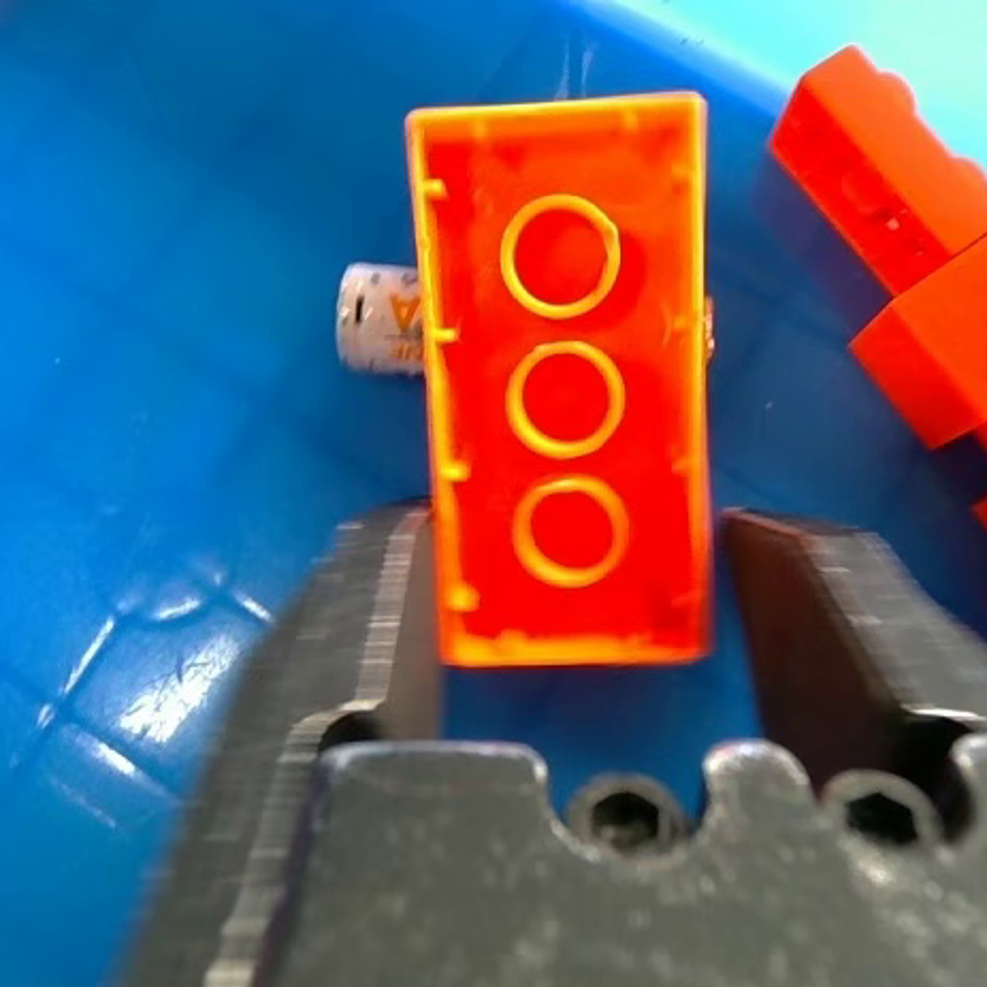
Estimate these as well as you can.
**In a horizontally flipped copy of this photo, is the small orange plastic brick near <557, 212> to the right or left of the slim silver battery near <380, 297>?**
Left

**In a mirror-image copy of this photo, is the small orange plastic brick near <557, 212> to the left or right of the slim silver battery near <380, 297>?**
Left

